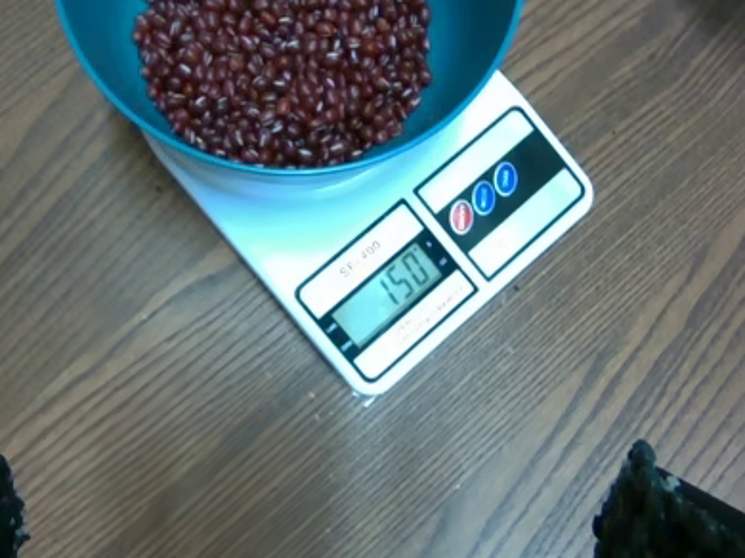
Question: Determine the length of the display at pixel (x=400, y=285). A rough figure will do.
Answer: 5 cm

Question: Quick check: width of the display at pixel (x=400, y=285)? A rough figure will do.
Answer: 2 cm

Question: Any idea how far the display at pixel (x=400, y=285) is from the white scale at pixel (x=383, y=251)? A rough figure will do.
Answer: 2 cm

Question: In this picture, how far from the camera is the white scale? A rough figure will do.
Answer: 29 cm

